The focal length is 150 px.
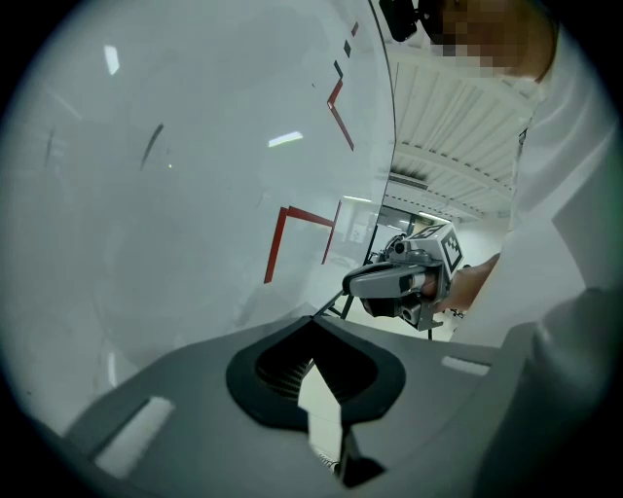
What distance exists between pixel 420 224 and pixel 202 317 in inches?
264.26

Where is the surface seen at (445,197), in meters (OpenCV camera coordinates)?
(3.926, -1.481, 3.330)

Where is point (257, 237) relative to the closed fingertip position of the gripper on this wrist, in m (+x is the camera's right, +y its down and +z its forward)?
(-0.055, -0.062, 0.011)

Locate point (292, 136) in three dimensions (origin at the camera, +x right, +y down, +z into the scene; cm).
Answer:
(-1.8, -10.1, 11.4)

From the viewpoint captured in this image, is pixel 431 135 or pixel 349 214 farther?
pixel 431 135

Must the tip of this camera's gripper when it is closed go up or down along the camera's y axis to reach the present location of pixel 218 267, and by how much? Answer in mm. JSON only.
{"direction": "up", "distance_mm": 39}

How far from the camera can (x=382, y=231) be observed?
5.273m

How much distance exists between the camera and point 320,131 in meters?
0.143

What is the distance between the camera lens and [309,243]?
0.204 metres

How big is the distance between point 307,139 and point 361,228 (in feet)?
1.319

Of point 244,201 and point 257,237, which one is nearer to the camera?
point 244,201

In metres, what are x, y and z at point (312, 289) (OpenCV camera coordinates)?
(0.001, 0.079, 0.273)

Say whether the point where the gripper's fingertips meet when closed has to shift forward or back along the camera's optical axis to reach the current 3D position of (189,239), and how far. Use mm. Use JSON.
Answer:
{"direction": "back", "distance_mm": 37}

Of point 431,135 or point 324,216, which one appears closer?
point 324,216

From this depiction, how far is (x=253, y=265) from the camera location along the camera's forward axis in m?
0.126

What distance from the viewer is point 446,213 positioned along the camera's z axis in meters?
4.179

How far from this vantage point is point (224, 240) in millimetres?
95

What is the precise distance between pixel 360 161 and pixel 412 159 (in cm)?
336.4

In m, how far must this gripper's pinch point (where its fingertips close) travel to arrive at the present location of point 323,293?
0.237

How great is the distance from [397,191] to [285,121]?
5175 mm

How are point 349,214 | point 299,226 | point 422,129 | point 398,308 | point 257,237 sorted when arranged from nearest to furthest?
point 257,237, point 299,226, point 398,308, point 349,214, point 422,129

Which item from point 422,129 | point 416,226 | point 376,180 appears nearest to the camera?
point 376,180

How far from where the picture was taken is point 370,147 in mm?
320

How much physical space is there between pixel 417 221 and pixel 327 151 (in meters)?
6.537

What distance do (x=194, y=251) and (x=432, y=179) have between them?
4.401 metres

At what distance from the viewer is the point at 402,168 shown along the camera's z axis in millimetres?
2959

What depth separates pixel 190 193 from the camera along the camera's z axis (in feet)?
0.215
